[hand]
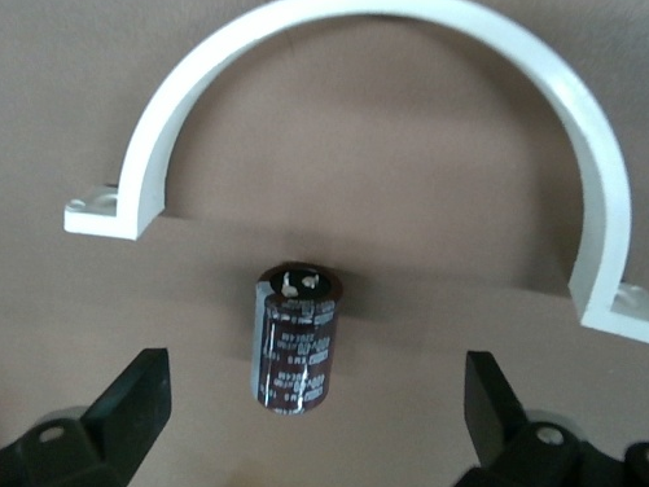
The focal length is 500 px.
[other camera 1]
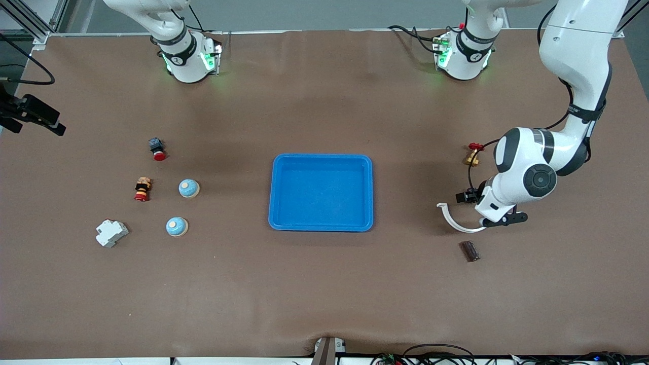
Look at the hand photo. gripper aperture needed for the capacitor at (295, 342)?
2.7 cm
